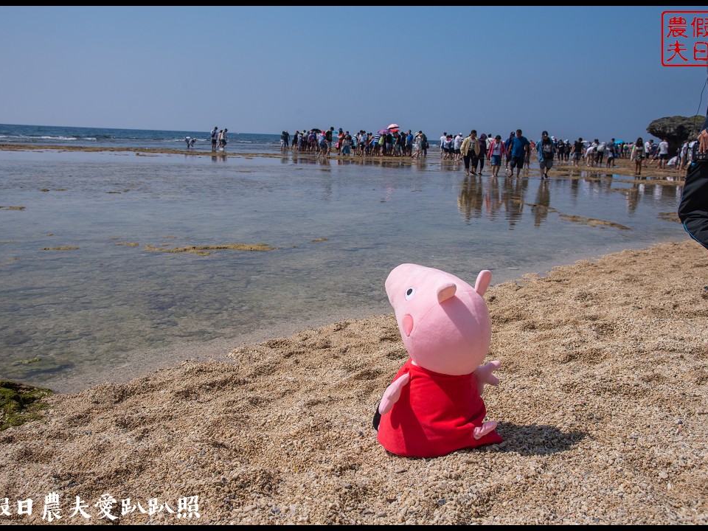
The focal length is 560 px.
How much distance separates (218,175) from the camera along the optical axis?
19.5 metres

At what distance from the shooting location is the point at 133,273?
6221 mm

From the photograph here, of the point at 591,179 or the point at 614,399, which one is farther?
the point at 591,179

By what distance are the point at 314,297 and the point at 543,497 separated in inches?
141

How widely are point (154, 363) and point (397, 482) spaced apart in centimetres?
231

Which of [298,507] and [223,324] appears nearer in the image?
[298,507]

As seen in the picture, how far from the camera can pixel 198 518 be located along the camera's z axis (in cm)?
231

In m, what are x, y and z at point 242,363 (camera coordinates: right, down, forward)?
(-0.82, 0.72, 4.11)

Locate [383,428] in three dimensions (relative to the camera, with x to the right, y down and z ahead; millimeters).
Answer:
(153, 831, 2849)

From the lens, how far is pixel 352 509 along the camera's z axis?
7.66 feet

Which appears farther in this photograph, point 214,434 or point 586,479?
point 214,434

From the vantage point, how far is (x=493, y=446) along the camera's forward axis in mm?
2765

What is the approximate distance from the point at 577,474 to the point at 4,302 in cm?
505

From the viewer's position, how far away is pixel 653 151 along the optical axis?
38.8 m

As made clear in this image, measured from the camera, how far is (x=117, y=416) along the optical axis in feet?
10.7

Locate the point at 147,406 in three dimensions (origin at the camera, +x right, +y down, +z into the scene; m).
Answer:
(-1.27, 0.86, 3.41)

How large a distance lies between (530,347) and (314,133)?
132 feet

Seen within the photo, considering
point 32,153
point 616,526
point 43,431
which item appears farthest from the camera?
point 32,153

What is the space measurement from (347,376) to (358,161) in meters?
29.2

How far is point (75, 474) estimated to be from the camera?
2.65 m

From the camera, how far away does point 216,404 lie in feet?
11.2

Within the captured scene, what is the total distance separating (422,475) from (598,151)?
35.8m

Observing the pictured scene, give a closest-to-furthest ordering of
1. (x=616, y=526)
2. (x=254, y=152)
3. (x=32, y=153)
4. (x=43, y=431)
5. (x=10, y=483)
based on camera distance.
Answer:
(x=616, y=526), (x=10, y=483), (x=43, y=431), (x=32, y=153), (x=254, y=152)
